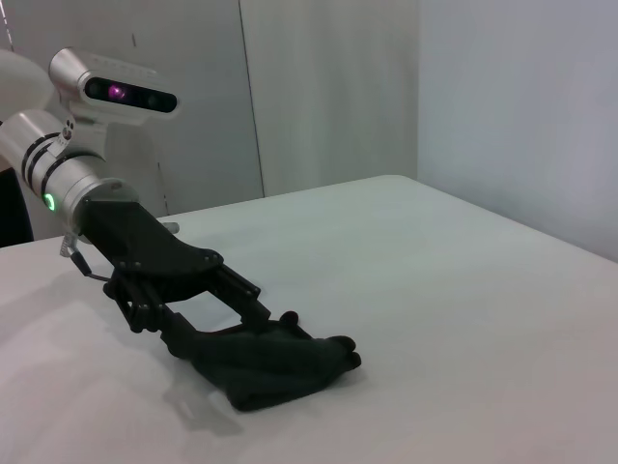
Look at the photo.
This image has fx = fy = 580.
Input: Does the rag at pixel (280,373) fall at a range of less than 30 centimeters from the camera? (Y/N)
Output: N.
Input: Quick one: depth of the spot at pixel (419,165)? Round it.
Output: 90 centimeters.
Input: Depth estimate for the spot at pixel (557,343), please. Round it.
Output: 45 centimeters.
Input: So how far away from us is the spot at pixel (499,244) in this picture? Round it.
Output: 63 centimeters.
Input: What's the distance from my viewpoint to the spot at pixel (396,98)? Round it.
Output: 113 centimeters.
